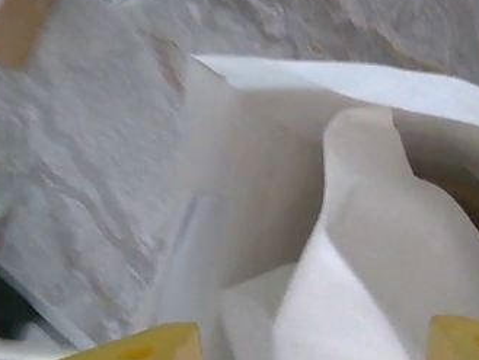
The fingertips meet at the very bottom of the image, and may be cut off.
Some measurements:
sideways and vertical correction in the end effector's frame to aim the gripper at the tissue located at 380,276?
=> Right: 2.0 centimetres and down: 3.9 centimetres.
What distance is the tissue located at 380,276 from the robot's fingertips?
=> 7.9 centimetres.
